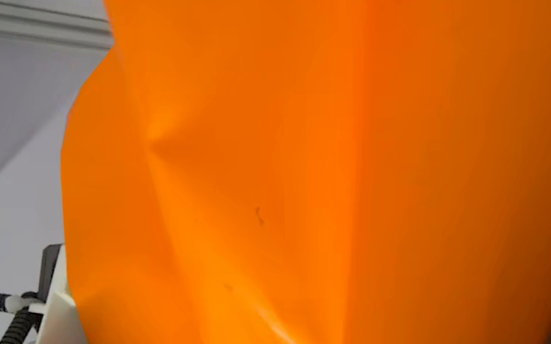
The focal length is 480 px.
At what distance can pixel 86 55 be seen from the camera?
724 mm

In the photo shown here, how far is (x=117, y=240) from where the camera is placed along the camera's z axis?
0.696 ft

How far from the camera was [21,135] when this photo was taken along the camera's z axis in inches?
27.06

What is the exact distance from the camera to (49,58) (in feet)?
2.33

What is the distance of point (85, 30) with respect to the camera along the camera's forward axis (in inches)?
27.85

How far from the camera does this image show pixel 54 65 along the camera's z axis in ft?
2.33

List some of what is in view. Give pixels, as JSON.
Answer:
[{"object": "sheet", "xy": [384, 191]}]

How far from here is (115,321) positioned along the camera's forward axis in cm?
21.8
